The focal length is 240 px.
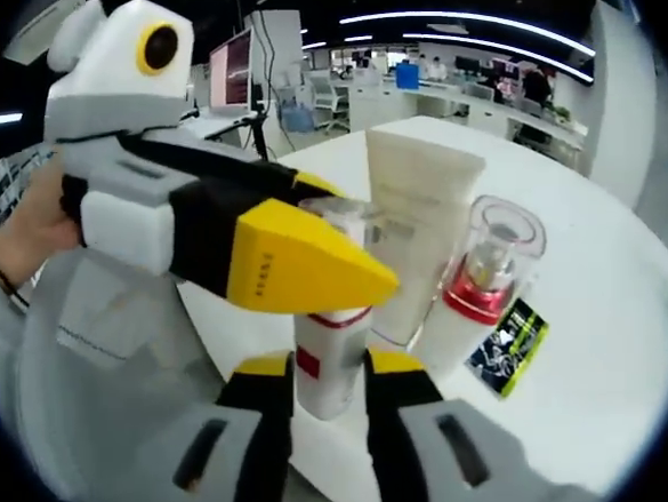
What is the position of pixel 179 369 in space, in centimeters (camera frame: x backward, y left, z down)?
(-19.7, 16.5, 13.0)

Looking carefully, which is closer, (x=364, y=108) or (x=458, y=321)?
(x=458, y=321)

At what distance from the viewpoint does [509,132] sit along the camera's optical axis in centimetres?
165.7

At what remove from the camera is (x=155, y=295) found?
266 millimetres

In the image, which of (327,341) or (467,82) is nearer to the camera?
(327,341)

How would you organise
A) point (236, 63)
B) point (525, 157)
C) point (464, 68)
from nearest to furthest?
point (236, 63) → point (525, 157) → point (464, 68)

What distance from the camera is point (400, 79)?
2.14m

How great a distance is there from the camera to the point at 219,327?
238 mm

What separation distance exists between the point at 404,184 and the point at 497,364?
8.06 inches

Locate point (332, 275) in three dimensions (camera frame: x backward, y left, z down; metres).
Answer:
(-0.064, 0.000, 0.006)

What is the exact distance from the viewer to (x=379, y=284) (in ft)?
0.23

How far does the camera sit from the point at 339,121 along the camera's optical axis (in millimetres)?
3066

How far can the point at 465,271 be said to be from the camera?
4.07 inches

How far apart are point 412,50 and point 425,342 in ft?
19.63

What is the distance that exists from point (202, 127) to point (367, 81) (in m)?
2.64

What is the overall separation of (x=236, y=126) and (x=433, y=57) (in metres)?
5.60

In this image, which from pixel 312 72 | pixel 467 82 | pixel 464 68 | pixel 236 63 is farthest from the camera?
pixel 464 68

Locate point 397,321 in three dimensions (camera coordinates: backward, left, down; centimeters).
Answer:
(-16.4, -4.6, 5.1)

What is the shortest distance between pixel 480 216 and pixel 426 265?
0.04m

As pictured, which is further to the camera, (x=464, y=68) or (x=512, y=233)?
(x=464, y=68)

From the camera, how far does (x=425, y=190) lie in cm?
10.2

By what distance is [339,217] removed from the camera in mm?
76

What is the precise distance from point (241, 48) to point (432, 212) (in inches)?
25.56
